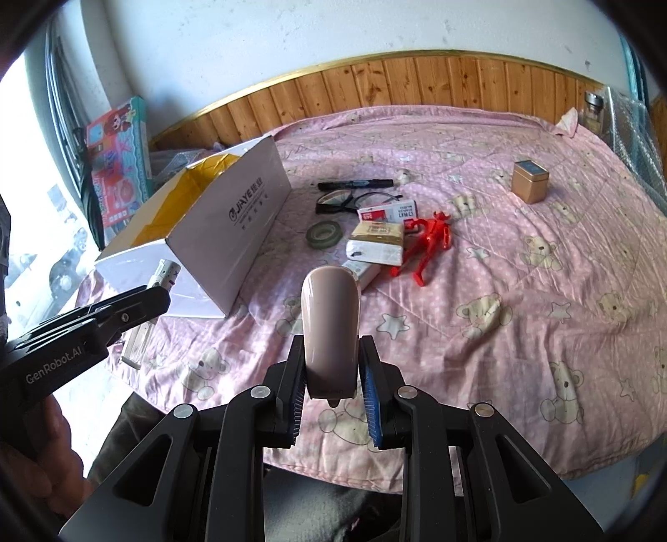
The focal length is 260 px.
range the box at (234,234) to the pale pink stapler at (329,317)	249 millimeters.
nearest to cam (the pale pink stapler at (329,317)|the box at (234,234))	The pale pink stapler.
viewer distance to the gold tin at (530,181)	267 millimeters.
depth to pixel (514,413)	134 millimeters.
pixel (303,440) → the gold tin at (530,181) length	416 millimeters.
